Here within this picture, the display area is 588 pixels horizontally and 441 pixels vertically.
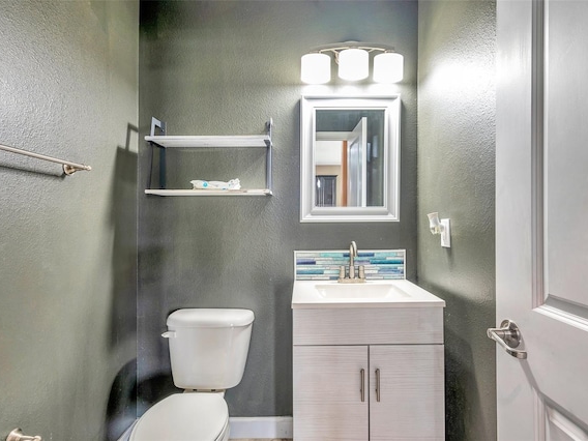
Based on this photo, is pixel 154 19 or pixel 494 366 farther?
pixel 154 19

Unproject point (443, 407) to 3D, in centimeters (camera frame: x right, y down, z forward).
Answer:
(61, 76, 127)

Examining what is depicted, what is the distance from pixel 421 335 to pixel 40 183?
5.00 ft

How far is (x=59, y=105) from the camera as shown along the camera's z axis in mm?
1184

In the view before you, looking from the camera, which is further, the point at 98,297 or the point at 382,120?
the point at 382,120

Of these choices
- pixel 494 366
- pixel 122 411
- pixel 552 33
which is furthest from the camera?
pixel 122 411

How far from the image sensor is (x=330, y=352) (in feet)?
4.22

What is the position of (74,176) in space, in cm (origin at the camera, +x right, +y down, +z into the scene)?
(-87, -17, 127)

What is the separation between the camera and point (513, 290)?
68 cm

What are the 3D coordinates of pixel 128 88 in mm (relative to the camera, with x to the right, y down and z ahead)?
(-859, -688, 1669)

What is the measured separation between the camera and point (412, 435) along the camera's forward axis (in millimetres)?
1272

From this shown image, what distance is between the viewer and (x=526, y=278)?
640 mm

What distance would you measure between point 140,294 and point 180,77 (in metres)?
1.23

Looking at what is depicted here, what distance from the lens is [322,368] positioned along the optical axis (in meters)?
1.29

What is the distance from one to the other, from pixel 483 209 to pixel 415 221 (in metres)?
0.69

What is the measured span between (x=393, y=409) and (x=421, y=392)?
0.43ft

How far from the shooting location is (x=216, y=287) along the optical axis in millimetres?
1761

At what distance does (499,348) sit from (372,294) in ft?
3.08

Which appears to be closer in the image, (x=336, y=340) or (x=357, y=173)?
(x=336, y=340)

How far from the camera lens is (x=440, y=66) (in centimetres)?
143

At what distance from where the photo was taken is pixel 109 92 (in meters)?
1.49

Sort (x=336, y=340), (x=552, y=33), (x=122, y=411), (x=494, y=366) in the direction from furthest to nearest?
(x=122, y=411)
(x=336, y=340)
(x=494, y=366)
(x=552, y=33)

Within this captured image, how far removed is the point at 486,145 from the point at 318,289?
989mm
